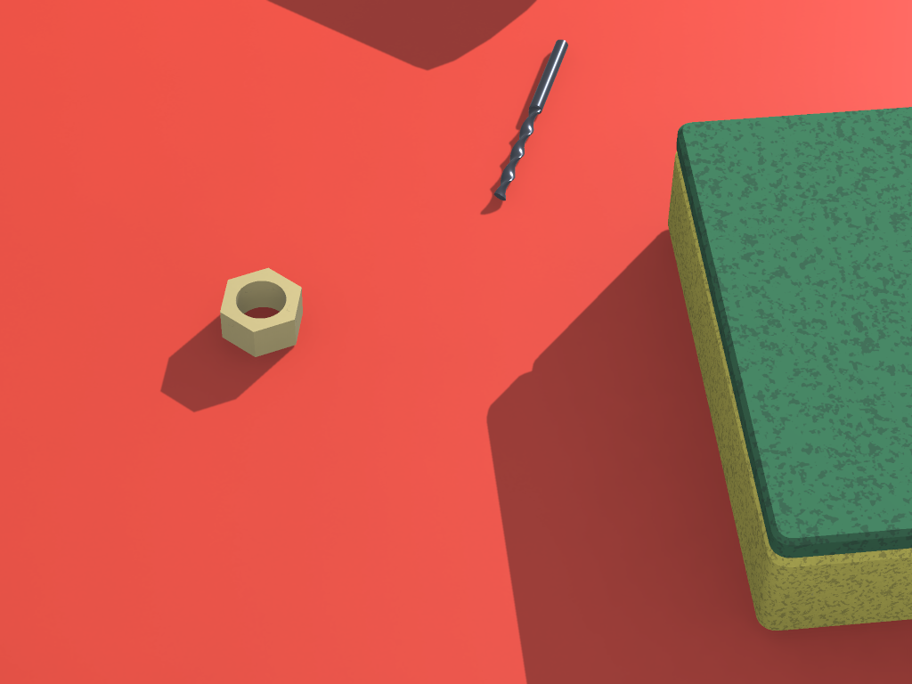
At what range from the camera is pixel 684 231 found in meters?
0.56

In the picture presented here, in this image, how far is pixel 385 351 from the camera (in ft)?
1.82

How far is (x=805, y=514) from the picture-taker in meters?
0.49

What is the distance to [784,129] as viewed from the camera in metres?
0.56

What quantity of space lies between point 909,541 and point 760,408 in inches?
1.57

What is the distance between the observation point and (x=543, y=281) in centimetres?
57.0

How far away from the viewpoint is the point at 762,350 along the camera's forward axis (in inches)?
20.35

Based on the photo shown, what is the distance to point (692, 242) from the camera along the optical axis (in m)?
0.55

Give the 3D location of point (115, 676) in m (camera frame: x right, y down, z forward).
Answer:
(-0.066, 0.065, 0.502)

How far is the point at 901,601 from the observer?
505 mm

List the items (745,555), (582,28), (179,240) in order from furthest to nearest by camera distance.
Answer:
(582,28)
(179,240)
(745,555)

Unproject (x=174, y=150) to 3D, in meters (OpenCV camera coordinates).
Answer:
(-0.065, -0.044, 0.595)

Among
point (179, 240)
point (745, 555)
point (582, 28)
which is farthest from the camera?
point (582, 28)

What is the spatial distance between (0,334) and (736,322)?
0.519 ft

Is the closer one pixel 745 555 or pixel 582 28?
pixel 745 555

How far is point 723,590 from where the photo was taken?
1.696ft

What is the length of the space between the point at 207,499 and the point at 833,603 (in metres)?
0.13

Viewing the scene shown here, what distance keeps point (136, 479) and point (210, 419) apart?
0.02 m

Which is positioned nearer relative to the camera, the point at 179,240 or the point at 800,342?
the point at 800,342

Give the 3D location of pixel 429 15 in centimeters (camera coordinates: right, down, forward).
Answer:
(-0.6, -7.9, 62.6)

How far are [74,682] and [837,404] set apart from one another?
15.8 centimetres
